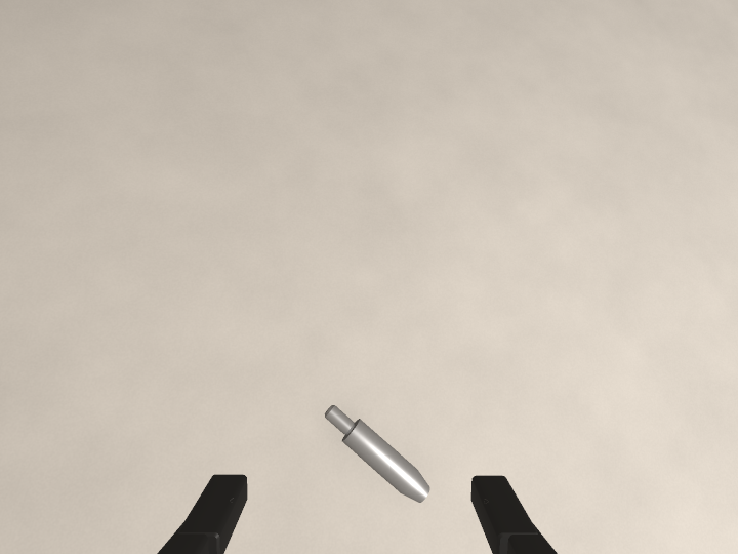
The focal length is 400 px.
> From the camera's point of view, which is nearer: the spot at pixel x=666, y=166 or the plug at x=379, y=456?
plug at x=379, y=456
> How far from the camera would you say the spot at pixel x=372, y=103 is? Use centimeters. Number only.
19.6
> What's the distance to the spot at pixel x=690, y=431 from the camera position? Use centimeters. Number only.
17.3
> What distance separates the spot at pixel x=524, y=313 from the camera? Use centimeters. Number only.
17.7
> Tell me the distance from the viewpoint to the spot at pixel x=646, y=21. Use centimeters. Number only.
24.8
